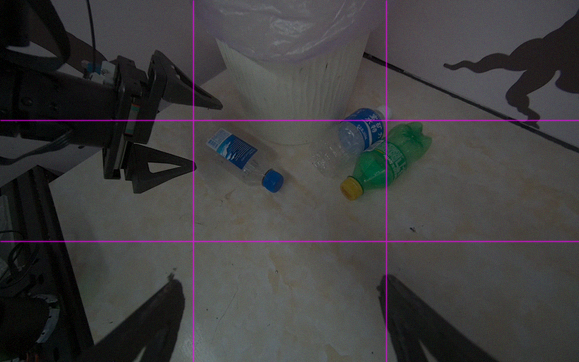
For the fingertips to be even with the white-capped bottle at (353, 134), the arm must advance 24.5 centimetres.
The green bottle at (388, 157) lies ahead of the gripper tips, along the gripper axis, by 20.6 centimetres.
